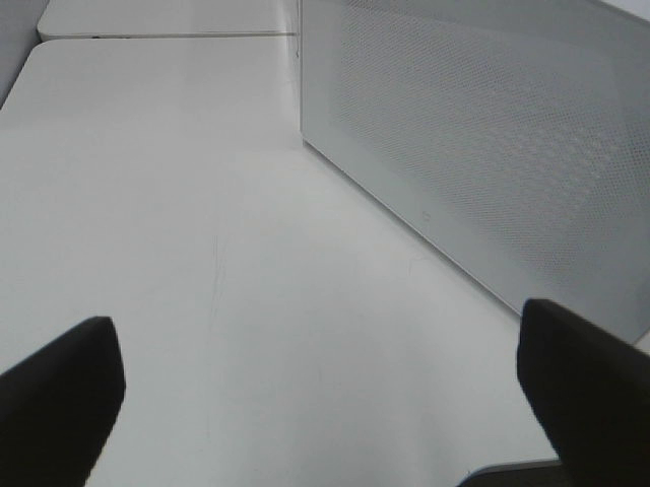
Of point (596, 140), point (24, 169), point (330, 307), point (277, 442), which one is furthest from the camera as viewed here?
point (24, 169)

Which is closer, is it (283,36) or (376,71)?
(376,71)

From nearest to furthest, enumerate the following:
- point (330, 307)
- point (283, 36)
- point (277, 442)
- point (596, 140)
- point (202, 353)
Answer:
point (596, 140)
point (277, 442)
point (202, 353)
point (330, 307)
point (283, 36)

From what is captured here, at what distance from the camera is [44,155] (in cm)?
52.8

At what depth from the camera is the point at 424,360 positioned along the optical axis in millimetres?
385

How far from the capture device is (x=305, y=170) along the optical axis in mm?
522

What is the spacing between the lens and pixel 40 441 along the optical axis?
0.088 m

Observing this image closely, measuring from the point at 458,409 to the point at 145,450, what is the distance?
217mm

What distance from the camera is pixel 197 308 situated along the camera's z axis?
410 millimetres

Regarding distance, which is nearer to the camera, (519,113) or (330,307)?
(519,113)

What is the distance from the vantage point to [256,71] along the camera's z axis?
64.3 cm

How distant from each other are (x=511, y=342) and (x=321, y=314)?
0.496 ft

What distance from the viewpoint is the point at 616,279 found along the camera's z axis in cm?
31.7

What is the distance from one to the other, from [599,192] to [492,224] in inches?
3.65

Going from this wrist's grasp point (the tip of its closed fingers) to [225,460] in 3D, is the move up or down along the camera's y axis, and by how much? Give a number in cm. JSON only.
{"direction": "down", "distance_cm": 12.6}

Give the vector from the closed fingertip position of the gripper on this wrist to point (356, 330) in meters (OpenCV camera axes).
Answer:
(0.027, 0.055, 0.279)

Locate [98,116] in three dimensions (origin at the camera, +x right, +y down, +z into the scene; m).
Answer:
(-0.256, -0.120, 0.574)

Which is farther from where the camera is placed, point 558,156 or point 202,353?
point 202,353

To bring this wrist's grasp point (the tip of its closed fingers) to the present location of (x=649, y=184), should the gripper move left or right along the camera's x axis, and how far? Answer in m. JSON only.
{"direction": "right", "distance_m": 0.177}

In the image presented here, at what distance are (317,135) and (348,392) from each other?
26.8cm

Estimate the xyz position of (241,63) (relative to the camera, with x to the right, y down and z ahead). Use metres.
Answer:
(-0.107, -0.206, 0.655)

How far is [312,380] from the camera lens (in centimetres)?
37.1

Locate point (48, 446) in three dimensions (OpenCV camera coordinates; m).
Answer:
(-0.049, 0.041, 0.091)

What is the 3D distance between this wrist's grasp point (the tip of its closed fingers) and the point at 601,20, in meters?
0.239

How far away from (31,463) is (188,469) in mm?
274

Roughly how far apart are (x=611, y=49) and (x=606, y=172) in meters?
0.070

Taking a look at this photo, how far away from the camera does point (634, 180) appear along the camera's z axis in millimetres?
280
